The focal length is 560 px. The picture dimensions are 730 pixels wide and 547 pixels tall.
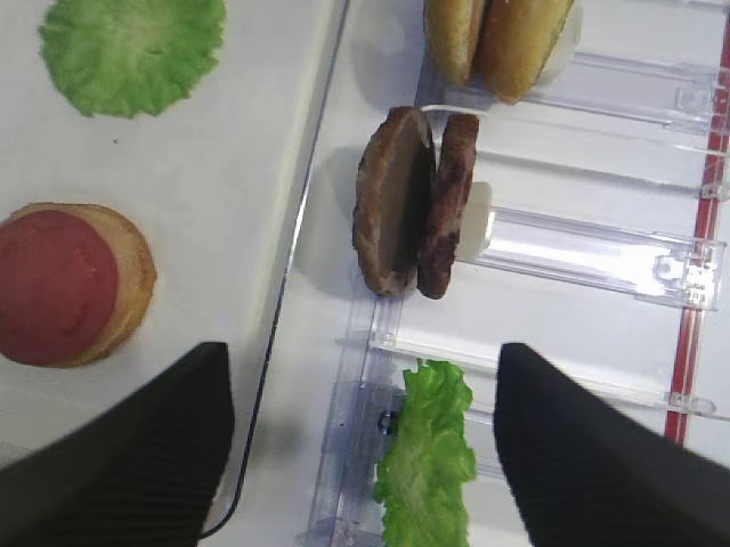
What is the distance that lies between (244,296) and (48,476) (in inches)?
10.17

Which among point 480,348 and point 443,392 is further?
point 480,348

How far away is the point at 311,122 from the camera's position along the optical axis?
33.4 cm

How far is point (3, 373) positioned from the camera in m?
0.33

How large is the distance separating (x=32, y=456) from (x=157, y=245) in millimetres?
272

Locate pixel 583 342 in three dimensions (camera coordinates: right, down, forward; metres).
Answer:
(0.120, 0.048, 0.312)

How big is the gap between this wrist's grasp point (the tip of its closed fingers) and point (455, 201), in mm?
125

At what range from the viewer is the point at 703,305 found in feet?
1.01

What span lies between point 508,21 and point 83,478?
24.6 centimetres

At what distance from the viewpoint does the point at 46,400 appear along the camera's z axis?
324 mm

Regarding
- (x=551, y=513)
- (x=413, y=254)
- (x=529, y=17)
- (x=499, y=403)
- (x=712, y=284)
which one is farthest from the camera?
(x=712, y=284)

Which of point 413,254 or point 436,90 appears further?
point 436,90

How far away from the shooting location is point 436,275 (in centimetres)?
24.0

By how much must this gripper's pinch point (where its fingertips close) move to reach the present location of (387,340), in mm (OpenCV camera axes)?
(11, 23, 196)

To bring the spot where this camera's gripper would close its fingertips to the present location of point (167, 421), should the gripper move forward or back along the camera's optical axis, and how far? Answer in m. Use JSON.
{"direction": "back", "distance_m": 0.036}

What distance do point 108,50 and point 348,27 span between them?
148 millimetres

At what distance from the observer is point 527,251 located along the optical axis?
319 mm

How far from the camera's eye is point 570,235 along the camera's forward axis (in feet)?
1.04

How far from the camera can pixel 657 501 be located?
0.06 metres

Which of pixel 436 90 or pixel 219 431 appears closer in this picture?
pixel 219 431

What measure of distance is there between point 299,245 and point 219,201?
5.5cm

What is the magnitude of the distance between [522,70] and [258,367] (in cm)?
20.9

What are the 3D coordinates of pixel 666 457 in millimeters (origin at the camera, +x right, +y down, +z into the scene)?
(39, 26, 74)

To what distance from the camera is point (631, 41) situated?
0.33 metres

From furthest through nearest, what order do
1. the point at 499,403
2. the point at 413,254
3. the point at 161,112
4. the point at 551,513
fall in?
the point at 161,112, the point at 413,254, the point at 499,403, the point at 551,513

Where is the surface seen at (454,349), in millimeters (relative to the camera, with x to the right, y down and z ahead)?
(49, 53, 316)

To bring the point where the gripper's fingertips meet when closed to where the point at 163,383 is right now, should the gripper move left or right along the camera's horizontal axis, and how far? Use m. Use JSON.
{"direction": "left", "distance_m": 0.035}
